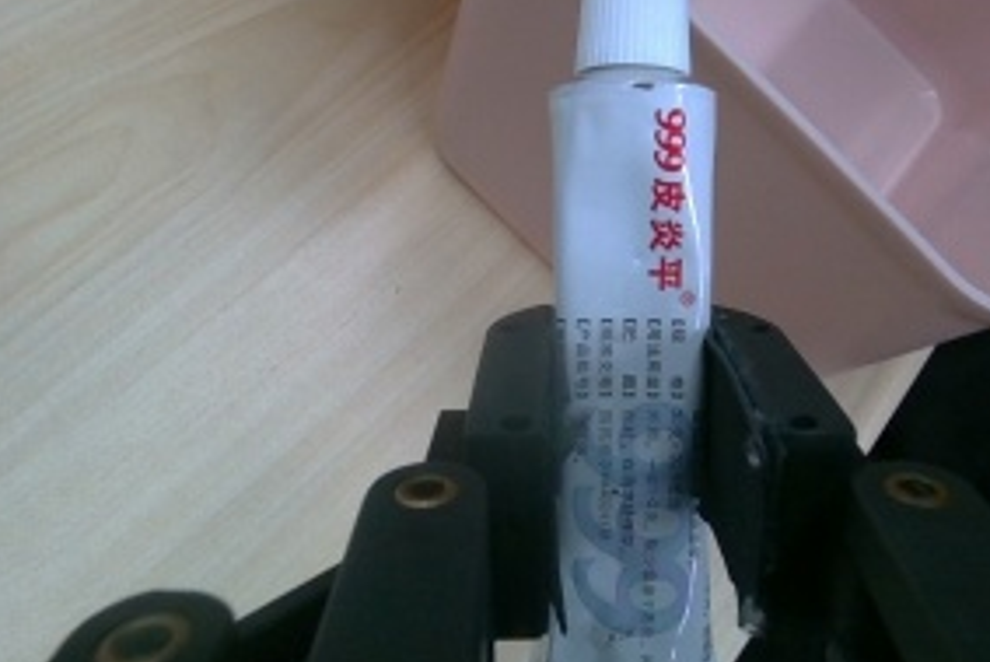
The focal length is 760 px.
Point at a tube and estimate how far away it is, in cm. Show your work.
Location: (627, 218)
Opposite edges: (561, 339), (704, 339)
Apparent size = 704 - 561 = 143 px
Physical size: about 1.8 cm
Depth = focal length * physical size / apparent size = 760 * 1.8 / 143 = 9.6 cm
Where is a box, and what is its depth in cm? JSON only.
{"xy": [939, 96], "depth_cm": 34.3}
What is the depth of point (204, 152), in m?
0.23
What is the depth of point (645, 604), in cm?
9.7
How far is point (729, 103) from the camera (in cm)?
15.1
